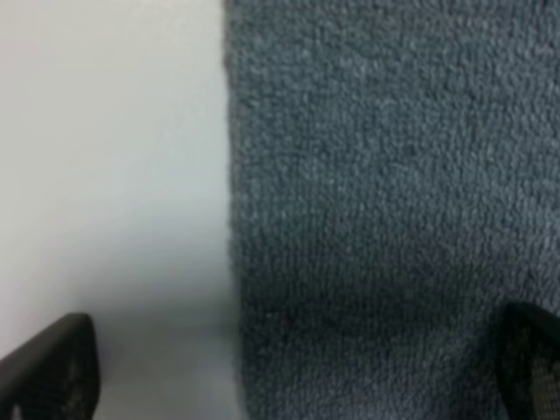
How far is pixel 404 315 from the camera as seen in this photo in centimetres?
11.6

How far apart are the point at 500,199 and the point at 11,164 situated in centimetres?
9.6

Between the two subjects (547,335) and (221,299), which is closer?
(547,335)

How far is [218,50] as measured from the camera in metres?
0.098

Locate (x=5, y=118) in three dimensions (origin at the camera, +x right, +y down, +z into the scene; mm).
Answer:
(-51, -17, 99)

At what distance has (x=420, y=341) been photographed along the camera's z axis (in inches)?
4.67

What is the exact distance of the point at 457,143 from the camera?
0.344 feet

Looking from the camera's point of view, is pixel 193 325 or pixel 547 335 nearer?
pixel 547 335

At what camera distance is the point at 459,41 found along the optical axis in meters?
0.099

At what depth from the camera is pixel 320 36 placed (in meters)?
0.097

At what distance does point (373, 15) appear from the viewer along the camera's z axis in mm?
97

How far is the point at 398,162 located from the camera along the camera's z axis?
0.105 meters

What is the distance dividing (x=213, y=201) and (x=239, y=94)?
22 mm

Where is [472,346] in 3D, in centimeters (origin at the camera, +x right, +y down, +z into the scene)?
(4.2, 3.0, 12.0)

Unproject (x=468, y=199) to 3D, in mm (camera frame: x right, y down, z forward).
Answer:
(38, -2, 108)

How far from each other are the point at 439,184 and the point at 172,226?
5.5 cm

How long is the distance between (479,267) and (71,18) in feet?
0.304

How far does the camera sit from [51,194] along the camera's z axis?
0.105 m

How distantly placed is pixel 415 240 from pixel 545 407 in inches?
1.48
